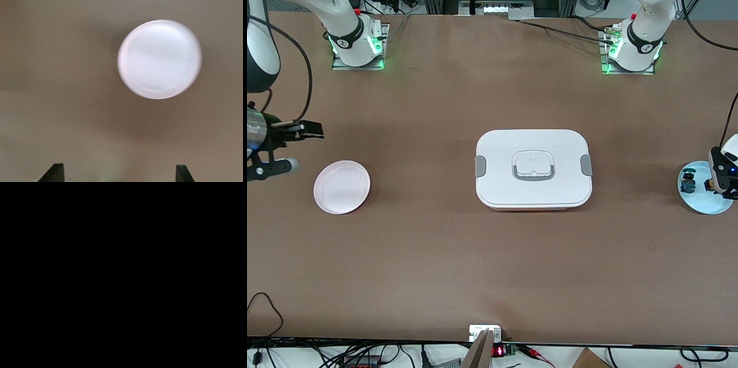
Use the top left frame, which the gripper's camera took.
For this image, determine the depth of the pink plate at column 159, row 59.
451 millimeters
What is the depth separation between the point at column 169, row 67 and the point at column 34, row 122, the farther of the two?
120 millimeters
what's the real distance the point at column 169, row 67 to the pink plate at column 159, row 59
31 millimeters
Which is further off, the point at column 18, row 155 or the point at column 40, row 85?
the point at column 18, row 155
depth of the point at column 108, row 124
545 millimeters
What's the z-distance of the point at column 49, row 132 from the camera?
582 millimeters
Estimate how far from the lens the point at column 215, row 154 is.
541 millimeters
